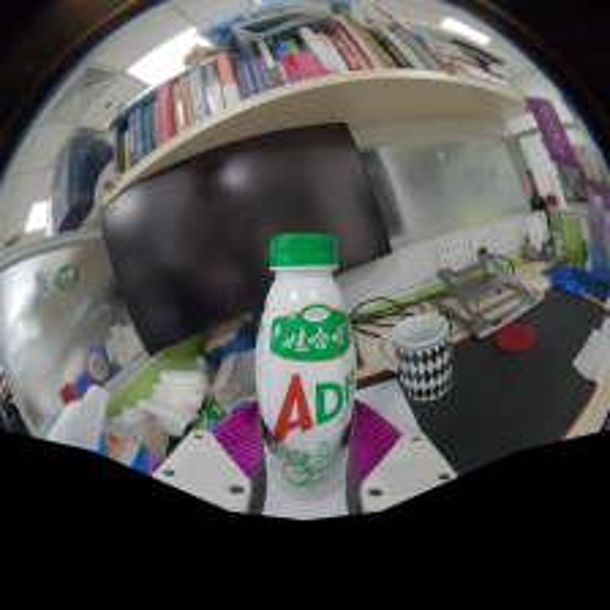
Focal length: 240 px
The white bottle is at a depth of 9.8 cm.
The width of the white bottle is 4.5 cm.
